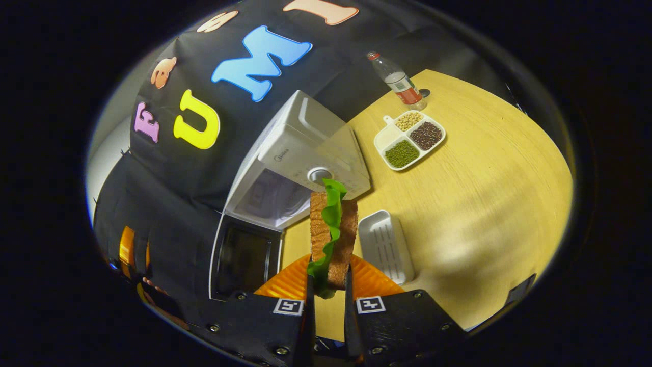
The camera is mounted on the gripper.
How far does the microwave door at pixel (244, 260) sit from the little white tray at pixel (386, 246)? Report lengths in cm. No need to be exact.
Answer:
48 centimeters.
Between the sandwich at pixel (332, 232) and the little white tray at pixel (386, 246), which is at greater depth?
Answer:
The little white tray.
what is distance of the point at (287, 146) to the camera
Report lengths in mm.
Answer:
250 millimeters.
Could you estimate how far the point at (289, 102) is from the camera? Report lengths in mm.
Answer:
357 millimeters.
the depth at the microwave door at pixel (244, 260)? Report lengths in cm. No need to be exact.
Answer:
47 centimeters.
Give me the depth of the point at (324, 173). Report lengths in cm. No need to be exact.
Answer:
30 centimeters.
